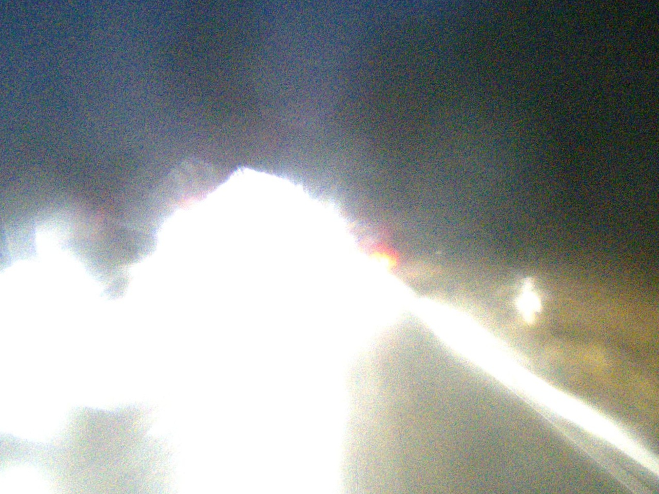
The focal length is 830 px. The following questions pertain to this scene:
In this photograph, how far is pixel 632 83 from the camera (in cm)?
2238

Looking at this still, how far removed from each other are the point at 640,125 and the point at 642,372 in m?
17.9

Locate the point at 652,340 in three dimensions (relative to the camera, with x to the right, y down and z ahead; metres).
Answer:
(3.95, 1.09, 10.00)

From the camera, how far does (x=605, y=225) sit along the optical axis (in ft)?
67.7

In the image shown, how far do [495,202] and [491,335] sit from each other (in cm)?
3064

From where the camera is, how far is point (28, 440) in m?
6.76

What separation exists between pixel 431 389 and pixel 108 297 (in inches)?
139

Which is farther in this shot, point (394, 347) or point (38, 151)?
point (38, 151)

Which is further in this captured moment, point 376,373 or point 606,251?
point 606,251

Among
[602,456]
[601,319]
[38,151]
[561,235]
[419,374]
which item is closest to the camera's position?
[602,456]

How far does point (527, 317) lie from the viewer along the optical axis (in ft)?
40.8

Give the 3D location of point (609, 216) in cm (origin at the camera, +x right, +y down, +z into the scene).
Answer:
(733, -75, 2137)

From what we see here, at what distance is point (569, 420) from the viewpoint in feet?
24.1

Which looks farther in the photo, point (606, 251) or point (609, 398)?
point (606, 251)

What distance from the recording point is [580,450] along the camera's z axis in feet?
21.4

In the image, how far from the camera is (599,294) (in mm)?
13655

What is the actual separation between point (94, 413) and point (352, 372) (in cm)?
306

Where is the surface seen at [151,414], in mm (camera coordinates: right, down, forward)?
(-1587, 1428, 7490)

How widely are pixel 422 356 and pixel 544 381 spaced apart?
2442 mm

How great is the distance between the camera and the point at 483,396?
8435 millimetres

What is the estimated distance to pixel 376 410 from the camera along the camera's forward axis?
772 centimetres

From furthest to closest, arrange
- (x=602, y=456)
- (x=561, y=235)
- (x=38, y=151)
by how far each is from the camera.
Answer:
1. (x=38, y=151)
2. (x=561, y=235)
3. (x=602, y=456)

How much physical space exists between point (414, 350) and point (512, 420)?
4.66 meters
